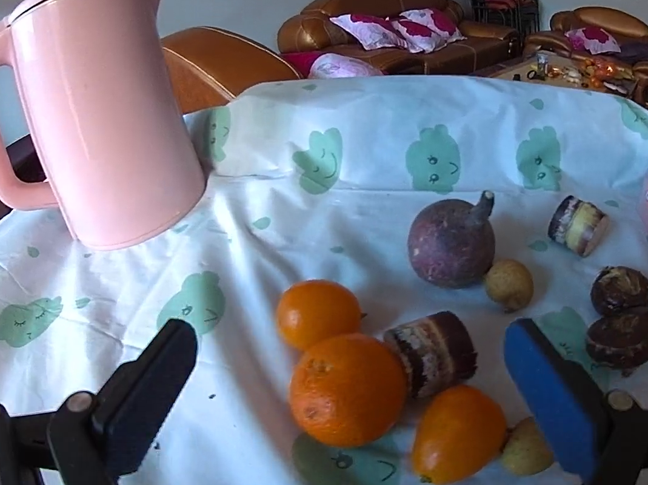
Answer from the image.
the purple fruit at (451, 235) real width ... 1.8 inches.
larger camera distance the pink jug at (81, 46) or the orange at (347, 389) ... The pink jug.
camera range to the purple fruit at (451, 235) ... 7.1 inches.
